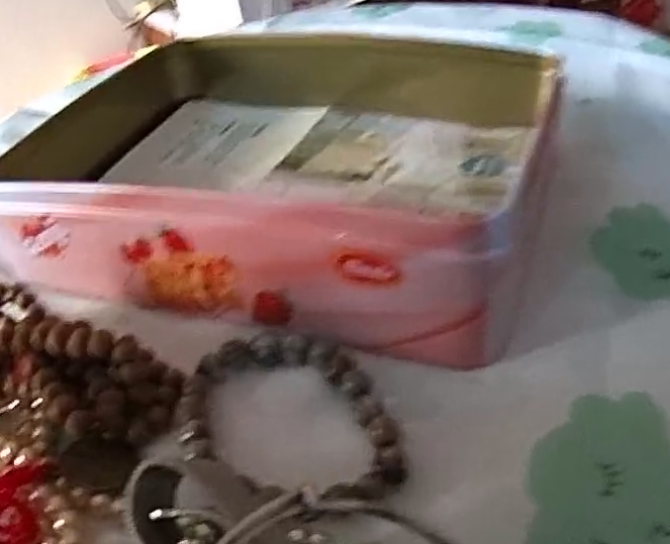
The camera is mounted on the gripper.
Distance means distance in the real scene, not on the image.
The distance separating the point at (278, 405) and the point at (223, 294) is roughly 4.1 cm.
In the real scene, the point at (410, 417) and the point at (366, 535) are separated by 3.6 cm, point to point.
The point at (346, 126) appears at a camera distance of 29.2 cm.
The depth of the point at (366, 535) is 12.8 cm.
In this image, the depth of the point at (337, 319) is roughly 17.3 cm.
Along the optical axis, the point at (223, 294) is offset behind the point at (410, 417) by 3.0 cm.
